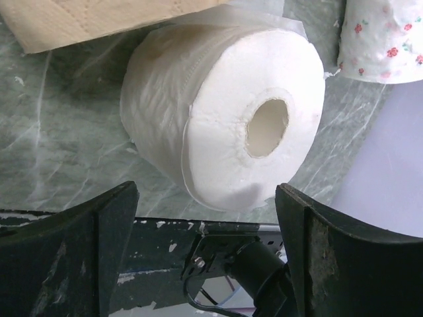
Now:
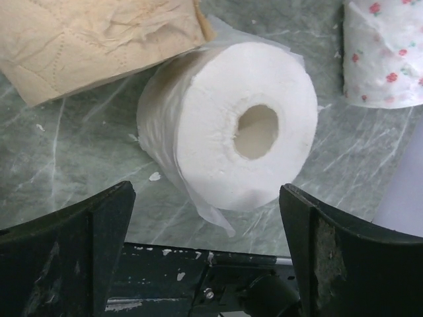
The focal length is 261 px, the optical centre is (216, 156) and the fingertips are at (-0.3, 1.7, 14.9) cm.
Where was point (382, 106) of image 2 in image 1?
[377, 81]
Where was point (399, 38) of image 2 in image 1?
[408, 12]
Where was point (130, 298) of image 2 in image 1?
[122, 273]
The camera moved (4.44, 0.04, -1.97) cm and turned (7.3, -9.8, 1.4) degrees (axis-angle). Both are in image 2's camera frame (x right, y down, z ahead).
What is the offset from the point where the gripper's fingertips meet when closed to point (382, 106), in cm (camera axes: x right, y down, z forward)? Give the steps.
In image 1: (377, 81)
Lens distortion: small
Corrected for the turn = (377, 81) rotated by (-7.3, 9.8, -1.4) degrees = (438, 104)
Disparity in x = 438 - 382 = 56 px
Pixels from centre = 438 - 216 = 222 px
Depth = (focal length * move right - pixels from centre * move ahead) / disparity = (261 * 4.44 - 222 * (-1.97)) / 56 = (1158.84 - (-437.34)) / 56 = 1596.18 / 56 = 28.5 cm
Right of the camera ~ 18.3 cm
Down from the camera ~ -5.6 cm
From the fingertips = (right, down, depth) - fingertips = (18.3, -5.6, 28.5) - (-0.3, 1.7, 14.9) = (18.6, -7.3, 13.6) cm
Between the fingers? no
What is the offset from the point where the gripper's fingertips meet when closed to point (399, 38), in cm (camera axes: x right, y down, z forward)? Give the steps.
In image 1: (408, 12)
Lens distortion: small
Corrected for the turn = (408, 12) rotated by (-7.3, 9.8, -1.4) degrees = (467, 29)
Disparity in x = 467 - 399 = 68 px
Pixels from centre = 467 - 216 = 251 px
Depth = (focal length * move right - pixels from centre * move ahead) / disparity = (261 * 4.44 - 251 * (-1.97)) / 68 = (1158.84 - (-494.47)) / 68 = 1653.31 / 68 = 24.3 cm
Right of the camera ~ 17.3 cm
Down from the camera ~ -11.2 cm
From the fingertips = (right, down, depth) - fingertips = (17.3, -11.2, 24.3) - (-0.3, 1.7, 14.9) = (17.6, -12.9, 9.4) cm
Between the fingers? no
